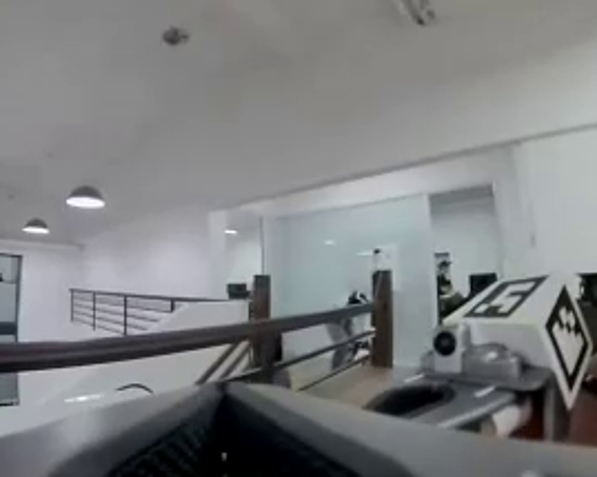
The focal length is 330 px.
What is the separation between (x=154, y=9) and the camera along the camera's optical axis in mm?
2462

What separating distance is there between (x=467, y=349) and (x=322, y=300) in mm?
5199

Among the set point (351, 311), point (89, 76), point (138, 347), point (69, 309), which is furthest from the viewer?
point (69, 309)

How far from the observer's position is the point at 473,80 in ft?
8.643

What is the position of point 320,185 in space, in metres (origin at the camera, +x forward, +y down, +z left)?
(3.460, -0.544, -0.235)

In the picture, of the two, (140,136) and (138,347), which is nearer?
(138,347)

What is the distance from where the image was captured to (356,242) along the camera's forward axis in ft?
17.009

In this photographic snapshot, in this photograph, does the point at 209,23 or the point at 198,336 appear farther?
the point at 209,23

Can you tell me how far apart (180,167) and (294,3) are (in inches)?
102.91

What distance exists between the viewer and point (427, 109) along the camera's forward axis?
2847 mm

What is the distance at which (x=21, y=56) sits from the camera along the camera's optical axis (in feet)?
8.127

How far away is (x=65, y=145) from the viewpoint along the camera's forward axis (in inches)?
172.12

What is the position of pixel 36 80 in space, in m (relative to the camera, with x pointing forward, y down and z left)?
(2.905, -1.907, 2.992)

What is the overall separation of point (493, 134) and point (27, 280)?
739.7 centimetres

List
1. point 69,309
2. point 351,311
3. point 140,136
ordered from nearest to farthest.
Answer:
point 351,311 < point 140,136 < point 69,309

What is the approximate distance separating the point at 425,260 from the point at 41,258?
22.169 feet

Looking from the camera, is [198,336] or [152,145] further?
[152,145]

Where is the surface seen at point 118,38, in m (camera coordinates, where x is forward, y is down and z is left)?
(2.694, -2.041, 1.707)

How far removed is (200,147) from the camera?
419.5 centimetres

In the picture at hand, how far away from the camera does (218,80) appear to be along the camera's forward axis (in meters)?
3.731

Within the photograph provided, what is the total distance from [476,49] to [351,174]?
1.562 metres

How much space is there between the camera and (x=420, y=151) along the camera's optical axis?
2.877 meters

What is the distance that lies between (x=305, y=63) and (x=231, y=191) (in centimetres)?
170.8
